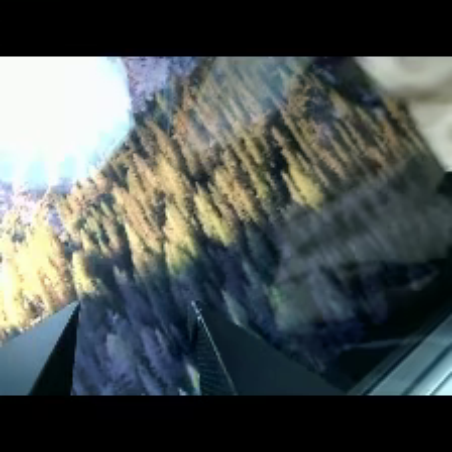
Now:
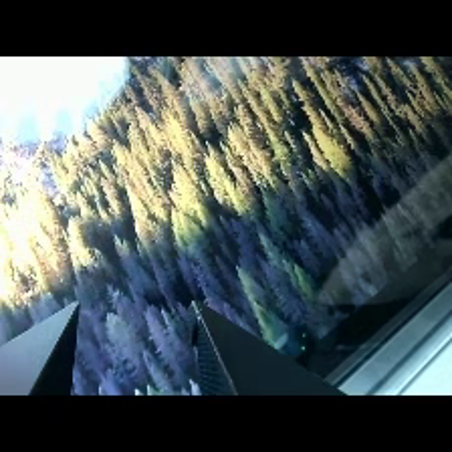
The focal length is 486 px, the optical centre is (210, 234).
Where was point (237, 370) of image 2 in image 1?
on the gripper
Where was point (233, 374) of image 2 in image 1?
on the gripper
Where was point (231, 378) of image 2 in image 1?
on the gripper
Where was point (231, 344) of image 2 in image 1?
on the gripper
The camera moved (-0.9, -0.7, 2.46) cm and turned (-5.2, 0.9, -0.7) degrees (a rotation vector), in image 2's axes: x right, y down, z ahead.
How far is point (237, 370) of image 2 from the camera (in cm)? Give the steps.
In image 1: it moves with the camera, so can't triangulate
Estimated depth ≈ 11.3 cm
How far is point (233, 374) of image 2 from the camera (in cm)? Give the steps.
In image 1: it moves with the camera, so can't triangulate
Estimated depth ≈ 11.5 cm
